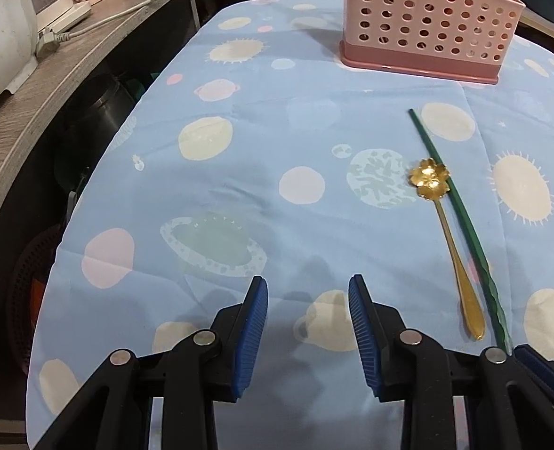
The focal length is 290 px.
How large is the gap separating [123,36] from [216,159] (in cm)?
21.8

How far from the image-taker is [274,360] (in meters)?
0.14

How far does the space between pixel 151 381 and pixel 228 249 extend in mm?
107

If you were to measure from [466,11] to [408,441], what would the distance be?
0.30 m

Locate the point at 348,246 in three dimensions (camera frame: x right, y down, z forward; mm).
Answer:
(41, 13, 164)

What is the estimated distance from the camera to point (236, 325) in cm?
9.0

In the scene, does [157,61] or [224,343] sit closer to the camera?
[224,343]

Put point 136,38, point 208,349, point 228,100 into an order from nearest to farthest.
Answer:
1. point 208,349
2. point 228,100
3. point 136,38

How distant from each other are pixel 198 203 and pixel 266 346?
0.333 feet

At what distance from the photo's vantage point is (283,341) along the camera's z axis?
14.3 centimetres

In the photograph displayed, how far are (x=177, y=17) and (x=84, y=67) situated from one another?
13.64 inches

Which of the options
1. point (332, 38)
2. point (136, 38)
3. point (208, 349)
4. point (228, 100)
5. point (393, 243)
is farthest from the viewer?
point (136, 38)

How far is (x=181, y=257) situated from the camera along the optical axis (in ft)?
0.56

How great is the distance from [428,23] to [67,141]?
21.70 inches

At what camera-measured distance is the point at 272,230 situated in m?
0.17

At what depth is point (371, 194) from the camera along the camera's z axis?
0.18 metres

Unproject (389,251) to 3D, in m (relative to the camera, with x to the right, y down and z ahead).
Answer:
(0.065, 0.016, 0.159)

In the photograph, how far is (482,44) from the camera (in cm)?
18.9

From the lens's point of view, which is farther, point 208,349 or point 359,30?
point 359,30

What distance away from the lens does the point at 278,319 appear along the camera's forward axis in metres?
0.15

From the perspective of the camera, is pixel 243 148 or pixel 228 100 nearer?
pixel 243 148

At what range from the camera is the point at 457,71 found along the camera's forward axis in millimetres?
224

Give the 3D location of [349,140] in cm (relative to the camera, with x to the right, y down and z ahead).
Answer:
(5.3, -6.2, 20.1)
